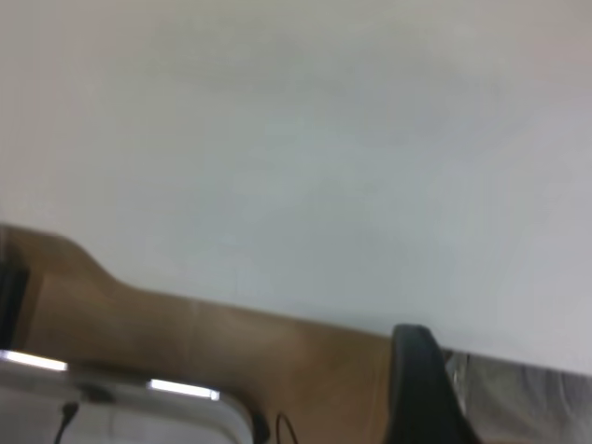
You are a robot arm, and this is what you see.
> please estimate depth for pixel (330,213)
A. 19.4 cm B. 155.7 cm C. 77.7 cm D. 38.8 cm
D
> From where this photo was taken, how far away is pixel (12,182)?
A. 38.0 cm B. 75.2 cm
A
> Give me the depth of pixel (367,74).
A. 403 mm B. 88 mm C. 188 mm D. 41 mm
A
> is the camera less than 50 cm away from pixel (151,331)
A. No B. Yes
A
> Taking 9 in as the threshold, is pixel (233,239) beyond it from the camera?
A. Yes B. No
A
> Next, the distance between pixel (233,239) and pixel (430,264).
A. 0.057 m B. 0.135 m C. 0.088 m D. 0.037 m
B
